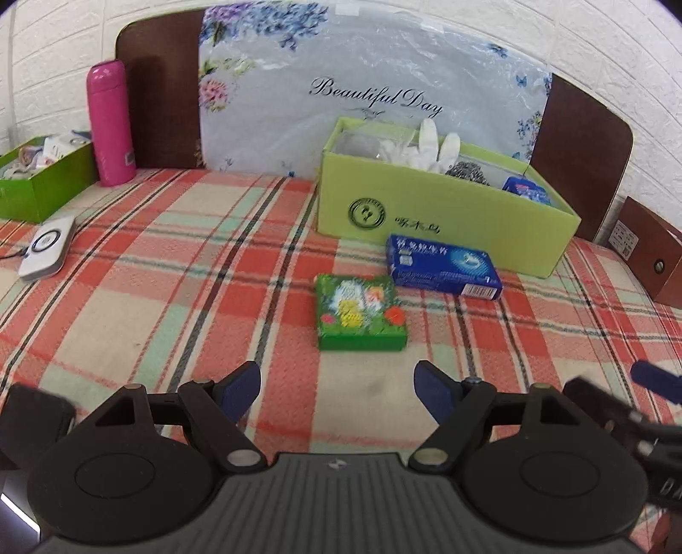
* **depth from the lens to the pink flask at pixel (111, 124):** 32 cm
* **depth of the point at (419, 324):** 24 cm
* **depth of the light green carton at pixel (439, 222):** 29 cm
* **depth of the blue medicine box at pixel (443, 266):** 27 cm
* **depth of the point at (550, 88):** 30 cm
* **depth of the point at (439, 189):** 26 cm
